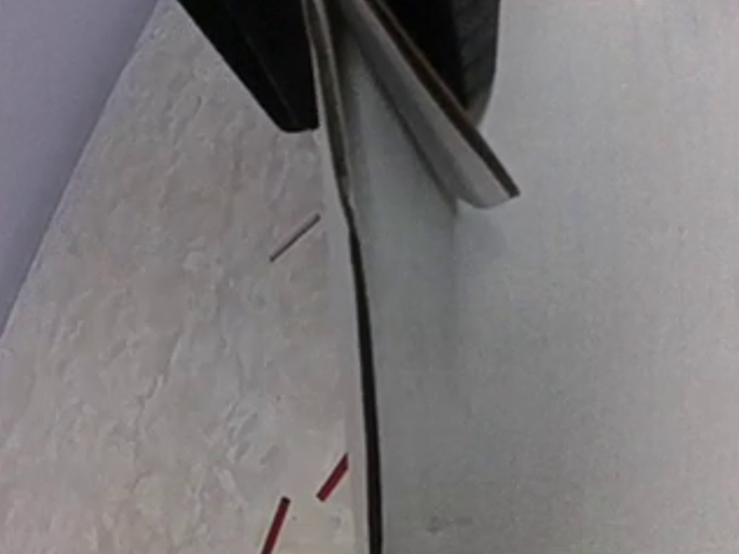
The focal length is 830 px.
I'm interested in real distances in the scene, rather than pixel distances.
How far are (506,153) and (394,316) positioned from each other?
26 mm

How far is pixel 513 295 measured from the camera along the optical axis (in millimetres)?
110

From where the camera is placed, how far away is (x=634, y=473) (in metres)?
0.121

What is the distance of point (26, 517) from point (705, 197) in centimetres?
46.7

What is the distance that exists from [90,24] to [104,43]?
0.021 m

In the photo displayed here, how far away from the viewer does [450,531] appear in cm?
11.3

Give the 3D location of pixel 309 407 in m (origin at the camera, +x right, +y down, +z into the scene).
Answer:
(-0.027, 0.059, 0.371)

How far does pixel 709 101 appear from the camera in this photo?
4.54 inches

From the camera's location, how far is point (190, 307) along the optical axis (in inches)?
17.98

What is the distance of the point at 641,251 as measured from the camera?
0.116 metres

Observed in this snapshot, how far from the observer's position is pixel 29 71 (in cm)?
60.4

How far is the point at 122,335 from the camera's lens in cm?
48.6

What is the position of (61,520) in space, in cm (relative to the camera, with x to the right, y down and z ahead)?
(-17.7, 14.5, 44.7)

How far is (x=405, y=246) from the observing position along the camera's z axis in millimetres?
102

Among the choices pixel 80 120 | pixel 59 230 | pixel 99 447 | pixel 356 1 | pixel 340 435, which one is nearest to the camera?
pixel 356 1

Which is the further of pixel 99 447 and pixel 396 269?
pixel 99 447

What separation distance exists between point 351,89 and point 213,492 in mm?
326

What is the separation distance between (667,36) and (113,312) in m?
0.444

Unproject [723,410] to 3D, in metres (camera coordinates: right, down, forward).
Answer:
(0.057, 0.022, 0.125)

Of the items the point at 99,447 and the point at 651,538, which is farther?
the point at 99,447

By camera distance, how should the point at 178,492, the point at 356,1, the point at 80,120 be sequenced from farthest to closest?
1. the point at 80,120
2. the point at 178,492
3. the point at 356,1

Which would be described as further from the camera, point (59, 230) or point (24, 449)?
point (59, 230)

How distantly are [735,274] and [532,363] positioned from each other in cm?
3.8
